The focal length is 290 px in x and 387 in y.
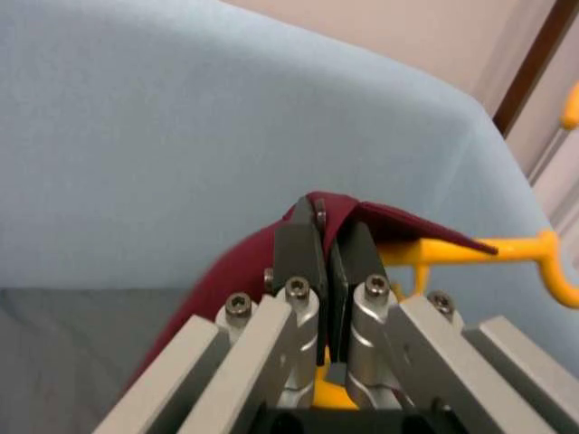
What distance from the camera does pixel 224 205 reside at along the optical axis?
0.542m

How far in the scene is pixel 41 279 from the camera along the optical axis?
504 millimetres

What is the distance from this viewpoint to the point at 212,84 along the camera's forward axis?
450 mm

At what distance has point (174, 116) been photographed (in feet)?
1.484

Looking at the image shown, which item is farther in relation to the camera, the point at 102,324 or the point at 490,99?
the point at 490,99

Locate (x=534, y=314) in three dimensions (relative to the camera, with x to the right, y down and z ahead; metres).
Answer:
(0.396, 0.112, 0.464)

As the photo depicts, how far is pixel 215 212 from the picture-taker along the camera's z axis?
54.3 cm

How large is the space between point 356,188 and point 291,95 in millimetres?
210

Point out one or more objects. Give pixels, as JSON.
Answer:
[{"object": "yellow bar", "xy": [461, 253]}]

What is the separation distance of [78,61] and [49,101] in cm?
6.1

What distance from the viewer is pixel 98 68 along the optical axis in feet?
1.316

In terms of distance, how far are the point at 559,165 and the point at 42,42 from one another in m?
1.211

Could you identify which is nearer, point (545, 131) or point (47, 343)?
point (47, 343)

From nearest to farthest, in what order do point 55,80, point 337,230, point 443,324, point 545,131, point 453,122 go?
point 443,324, point 337,230, point 55,80, point 453,122, point 545,131

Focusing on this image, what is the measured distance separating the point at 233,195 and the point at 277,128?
4.79 inches

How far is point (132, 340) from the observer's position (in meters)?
0.457

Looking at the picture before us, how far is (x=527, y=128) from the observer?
821 mm

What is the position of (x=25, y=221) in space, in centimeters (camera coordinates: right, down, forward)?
(-41.5, 0.0, 45.9)
